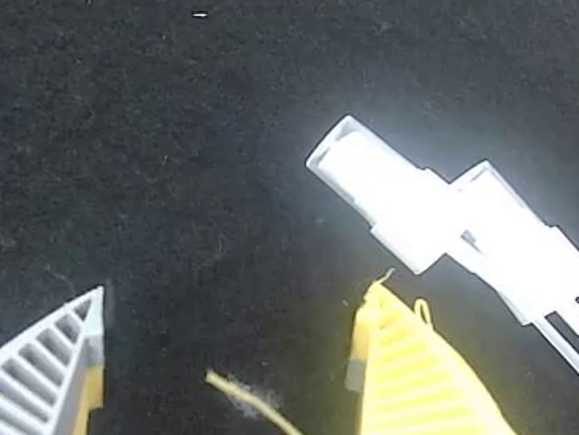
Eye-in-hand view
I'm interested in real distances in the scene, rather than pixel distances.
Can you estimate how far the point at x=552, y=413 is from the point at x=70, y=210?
Taking depth into account, the point at x=70, y=210 and the point at x=552, y=413 are 13.4 cm apart.
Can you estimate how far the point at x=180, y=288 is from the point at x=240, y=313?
Taking depth into account, the point at x=240, y=313 and the point at x=180, y=288 are 1.6 cm apart.
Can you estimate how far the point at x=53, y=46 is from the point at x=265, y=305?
Taking depth into account, the point at x=265, y=305 and the point at x=53, y=46 are 8.7 cm apart.
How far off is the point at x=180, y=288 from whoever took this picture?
The depth of the point at x=180, y=288 is 17.2 cm.
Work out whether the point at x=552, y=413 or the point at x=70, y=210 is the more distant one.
Between the point at x=552, y=413 and the point at x=70, y=210, the object deeper in the scene is the point at x=552, y=413.
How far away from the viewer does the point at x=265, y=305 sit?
The distance between the lens and the point at x=265, y=305 is 18.0 cm.
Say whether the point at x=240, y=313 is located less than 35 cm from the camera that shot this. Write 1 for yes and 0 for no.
1
